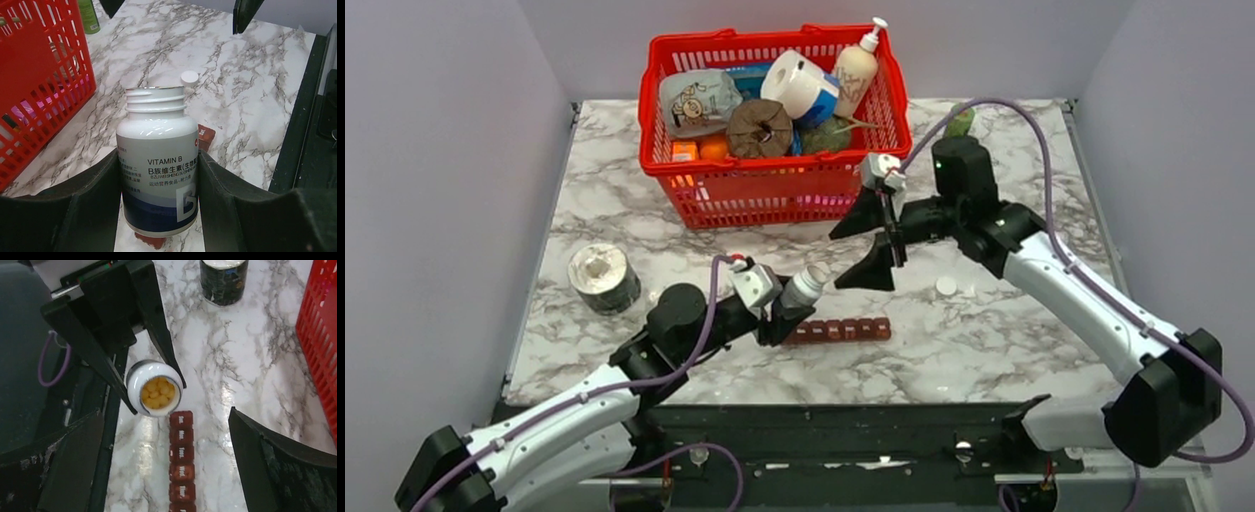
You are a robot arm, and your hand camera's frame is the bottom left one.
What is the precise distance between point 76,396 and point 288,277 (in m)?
0.547

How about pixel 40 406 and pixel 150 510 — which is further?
pixel 40 406

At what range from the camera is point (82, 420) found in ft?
0.421

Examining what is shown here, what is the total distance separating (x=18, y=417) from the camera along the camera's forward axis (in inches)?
18.40

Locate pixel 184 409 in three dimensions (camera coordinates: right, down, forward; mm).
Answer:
(30, 43, 423)

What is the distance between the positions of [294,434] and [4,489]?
402 millimetres

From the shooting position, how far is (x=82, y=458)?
11.7cm

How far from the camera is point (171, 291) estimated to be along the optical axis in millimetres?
571

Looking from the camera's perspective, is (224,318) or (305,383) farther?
(224,318)

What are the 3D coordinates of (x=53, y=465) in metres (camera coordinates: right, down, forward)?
(-0.044, 0.031, 0.090)

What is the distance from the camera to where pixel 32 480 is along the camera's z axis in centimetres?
7.7

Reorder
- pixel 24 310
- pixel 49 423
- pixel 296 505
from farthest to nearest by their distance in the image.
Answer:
pixel 24 310 → pixel 49 423 → pixel 296 505

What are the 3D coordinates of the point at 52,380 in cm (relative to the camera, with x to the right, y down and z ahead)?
(-24.7, -1.2, 49.6)

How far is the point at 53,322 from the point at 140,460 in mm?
279

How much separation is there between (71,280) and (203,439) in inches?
11.98

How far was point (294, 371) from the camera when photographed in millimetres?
423

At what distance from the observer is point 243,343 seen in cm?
46.9

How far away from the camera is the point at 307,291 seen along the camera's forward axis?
0.368m

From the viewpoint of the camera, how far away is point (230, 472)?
1.189 feet

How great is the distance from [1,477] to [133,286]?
0.167 m

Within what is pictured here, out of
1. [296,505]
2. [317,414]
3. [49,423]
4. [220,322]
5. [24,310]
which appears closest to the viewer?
[296,505]

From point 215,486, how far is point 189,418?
11.4cm

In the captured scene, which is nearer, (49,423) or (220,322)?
(49,423)
